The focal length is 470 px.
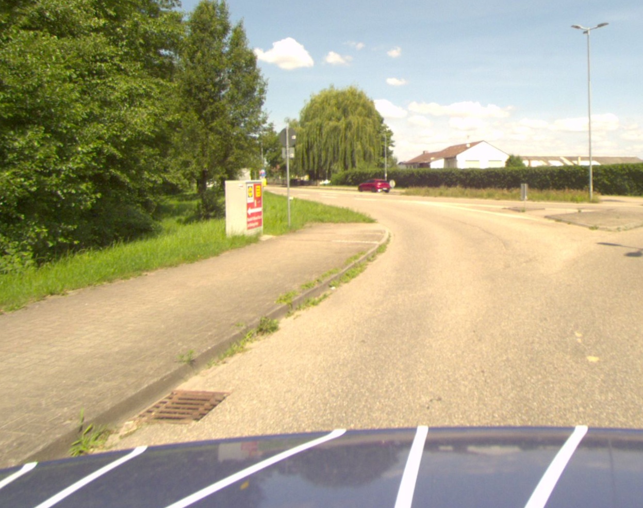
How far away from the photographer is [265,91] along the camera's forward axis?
70.4 ft

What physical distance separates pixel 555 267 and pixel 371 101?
7359 centimetres

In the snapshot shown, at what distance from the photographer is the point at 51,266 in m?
10.4

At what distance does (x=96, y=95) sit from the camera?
46.0 feet

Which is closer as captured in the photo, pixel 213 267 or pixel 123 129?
pixel 213 267

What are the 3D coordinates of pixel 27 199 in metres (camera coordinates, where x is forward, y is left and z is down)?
(9.86, 5.13, -1.08)

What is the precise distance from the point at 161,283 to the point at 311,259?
3.06m

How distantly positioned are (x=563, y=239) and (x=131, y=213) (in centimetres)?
1668

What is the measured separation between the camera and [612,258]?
8594 millimetres

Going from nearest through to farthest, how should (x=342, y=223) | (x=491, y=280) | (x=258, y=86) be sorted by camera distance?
1. (x=491, y=280)
2. (x=342, y=223)
3. (x=258, y=86)

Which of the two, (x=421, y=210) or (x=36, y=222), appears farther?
(x=421, y=210)

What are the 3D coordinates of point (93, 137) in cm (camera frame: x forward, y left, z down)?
(1047, 440, -241)

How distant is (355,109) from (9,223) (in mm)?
68826

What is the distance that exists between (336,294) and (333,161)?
69.2 m

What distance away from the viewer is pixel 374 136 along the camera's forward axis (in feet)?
244

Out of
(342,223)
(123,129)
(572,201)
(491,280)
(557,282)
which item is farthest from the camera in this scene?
(572,201)

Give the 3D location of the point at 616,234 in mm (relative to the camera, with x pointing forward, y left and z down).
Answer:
(11942, -8408, -445)

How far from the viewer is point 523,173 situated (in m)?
37.5

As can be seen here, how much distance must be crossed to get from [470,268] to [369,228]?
347 inches

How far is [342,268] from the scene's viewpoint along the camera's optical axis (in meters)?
9.16

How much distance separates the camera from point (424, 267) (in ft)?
31.1

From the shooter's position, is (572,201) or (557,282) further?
(572,201)

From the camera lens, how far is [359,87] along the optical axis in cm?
7541
